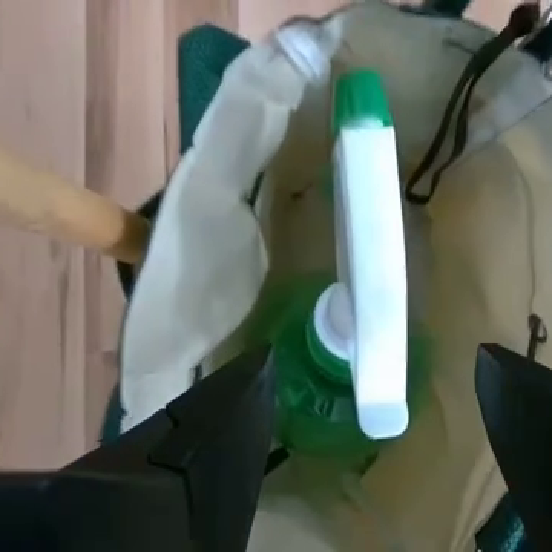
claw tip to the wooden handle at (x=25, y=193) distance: 3.7 inches
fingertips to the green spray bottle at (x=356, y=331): 0.7 inches
